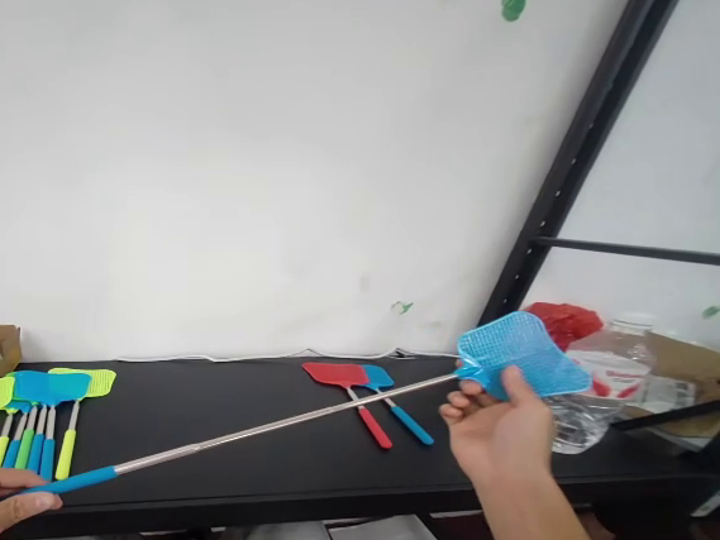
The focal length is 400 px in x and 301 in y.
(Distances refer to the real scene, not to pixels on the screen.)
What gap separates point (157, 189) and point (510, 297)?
2.248 ft

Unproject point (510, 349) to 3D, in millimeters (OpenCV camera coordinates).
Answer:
(130, 102, 441)

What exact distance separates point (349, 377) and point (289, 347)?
0.140m

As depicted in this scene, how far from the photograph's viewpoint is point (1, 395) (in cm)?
39.3

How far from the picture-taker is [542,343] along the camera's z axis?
1.507 ft

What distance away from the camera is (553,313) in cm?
94.0

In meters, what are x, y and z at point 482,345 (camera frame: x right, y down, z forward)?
(0.106, 0.096, 0.431)

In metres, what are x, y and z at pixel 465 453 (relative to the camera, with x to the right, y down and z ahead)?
(0.091, 0.211, 0.373)

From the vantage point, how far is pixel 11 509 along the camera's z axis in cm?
17.3

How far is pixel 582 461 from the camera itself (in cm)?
67.4

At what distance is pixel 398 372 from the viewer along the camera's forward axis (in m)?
0.862

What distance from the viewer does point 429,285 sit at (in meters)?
0.869

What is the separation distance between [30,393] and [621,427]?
0.849 meters

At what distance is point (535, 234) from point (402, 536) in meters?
0.977

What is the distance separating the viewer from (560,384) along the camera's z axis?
1.493 ft

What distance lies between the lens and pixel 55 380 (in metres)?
0.468
